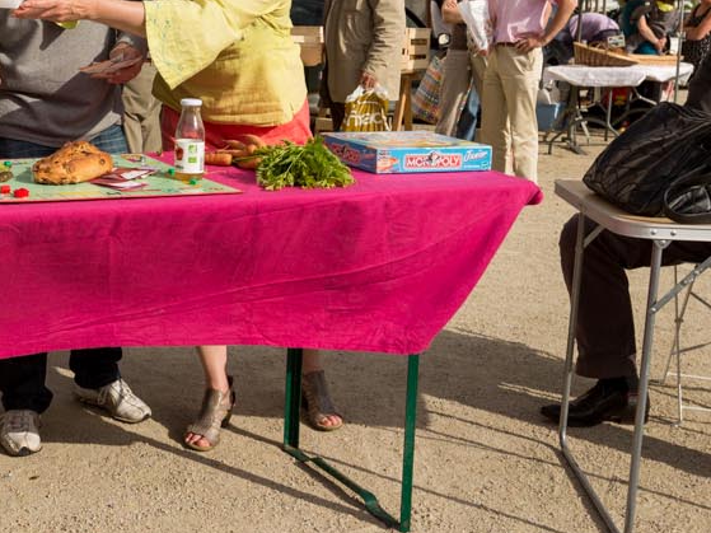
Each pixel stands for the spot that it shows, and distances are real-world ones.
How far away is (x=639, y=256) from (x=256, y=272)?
1.64 m

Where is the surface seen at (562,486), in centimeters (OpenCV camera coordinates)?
(62, 67, 357)

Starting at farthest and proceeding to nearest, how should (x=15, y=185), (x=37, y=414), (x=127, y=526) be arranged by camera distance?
1. (x=37, y=414)
2. (x=127, y=526)
3. (x=15, y=185)

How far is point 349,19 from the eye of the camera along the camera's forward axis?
6323 mm

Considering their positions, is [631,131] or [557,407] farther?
[557,407]

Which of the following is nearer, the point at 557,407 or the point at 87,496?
the point at 87,496

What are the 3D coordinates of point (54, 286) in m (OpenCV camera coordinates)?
(-0.71, 0.05, 2.45)

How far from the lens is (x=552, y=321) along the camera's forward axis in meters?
5.39

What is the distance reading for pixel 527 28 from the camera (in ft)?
26.0

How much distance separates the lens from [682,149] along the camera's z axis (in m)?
3.12

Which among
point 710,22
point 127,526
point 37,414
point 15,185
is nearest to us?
point 15,185

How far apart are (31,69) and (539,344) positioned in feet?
9.17

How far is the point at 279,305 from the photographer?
2812 mm

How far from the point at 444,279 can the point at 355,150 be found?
0.47 metres

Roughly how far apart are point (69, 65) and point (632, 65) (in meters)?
9.51

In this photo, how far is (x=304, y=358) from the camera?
3.73 meters

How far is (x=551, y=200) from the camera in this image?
876 centimetres

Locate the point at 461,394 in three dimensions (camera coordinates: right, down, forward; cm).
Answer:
(38, 48, 428)

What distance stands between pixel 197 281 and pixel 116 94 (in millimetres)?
961

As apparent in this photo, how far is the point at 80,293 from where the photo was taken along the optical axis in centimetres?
250

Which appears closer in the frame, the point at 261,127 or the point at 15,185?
the point at 15,185

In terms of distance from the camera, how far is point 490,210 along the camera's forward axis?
2.96 m

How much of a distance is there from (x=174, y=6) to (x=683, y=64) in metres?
11.2
